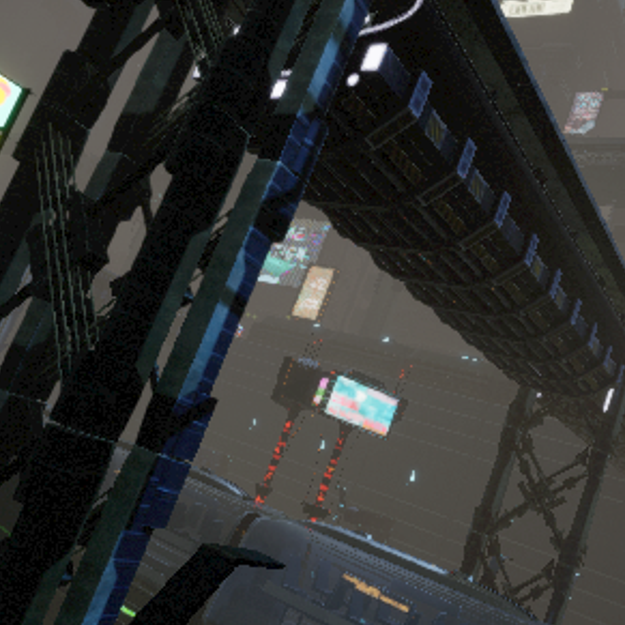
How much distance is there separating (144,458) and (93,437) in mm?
626

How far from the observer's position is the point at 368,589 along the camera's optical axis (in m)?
14.0

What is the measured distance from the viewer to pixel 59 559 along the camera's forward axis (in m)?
5.92

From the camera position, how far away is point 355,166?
359 inches

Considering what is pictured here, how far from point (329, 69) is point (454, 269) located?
4.86 meters

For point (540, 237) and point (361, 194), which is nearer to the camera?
point (361, 194)

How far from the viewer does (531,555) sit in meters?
28.8

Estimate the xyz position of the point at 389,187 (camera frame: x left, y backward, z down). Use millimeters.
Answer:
(-1113, -9501, -1681)

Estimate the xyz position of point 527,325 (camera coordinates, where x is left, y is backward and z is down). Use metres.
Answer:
(-4.25, -13.02, 0.25)

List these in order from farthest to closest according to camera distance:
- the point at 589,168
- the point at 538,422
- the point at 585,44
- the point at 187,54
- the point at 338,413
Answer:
the point at 585,44, the point at 589,168, the point at 338,413, the point at 538,422, the point at 187,54

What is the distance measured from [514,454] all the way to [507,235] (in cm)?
944

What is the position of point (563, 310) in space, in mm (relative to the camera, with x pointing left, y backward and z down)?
(-4972, -12930, -54)

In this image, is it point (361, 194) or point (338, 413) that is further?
point (338, 413)

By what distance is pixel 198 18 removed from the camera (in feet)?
23.7

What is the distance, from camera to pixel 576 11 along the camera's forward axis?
5321 cm

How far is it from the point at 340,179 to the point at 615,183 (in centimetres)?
3189

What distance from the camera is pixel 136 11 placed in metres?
8.69

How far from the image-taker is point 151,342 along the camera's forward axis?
627cm

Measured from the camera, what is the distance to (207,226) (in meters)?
6.52

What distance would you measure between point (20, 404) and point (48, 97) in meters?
3.34

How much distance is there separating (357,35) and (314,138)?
1.32 meters

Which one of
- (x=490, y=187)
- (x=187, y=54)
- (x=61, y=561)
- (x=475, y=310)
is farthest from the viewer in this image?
(x=475, y=310)

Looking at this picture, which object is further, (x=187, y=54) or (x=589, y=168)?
(x=589, y=168)
